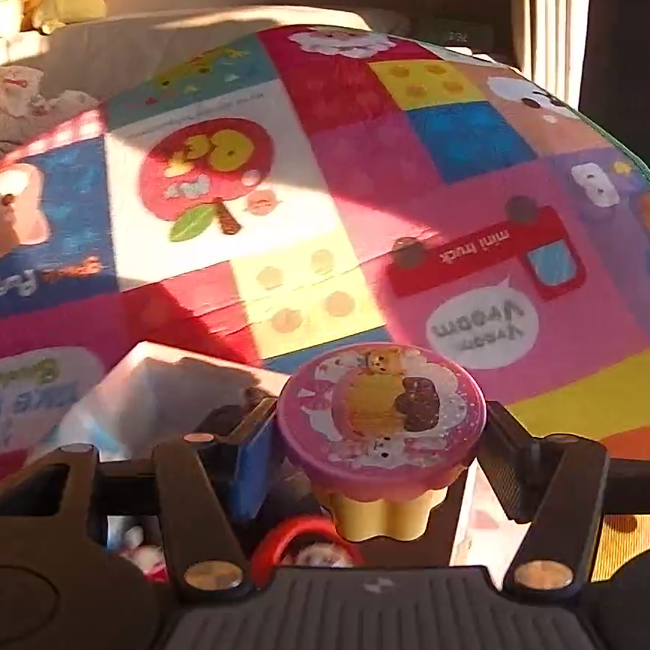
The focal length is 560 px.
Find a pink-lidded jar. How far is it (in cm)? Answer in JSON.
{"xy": [381, 433], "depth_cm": 11.2}
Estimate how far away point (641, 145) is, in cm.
103.1
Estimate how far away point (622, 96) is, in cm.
98.4
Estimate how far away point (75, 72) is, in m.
1.159
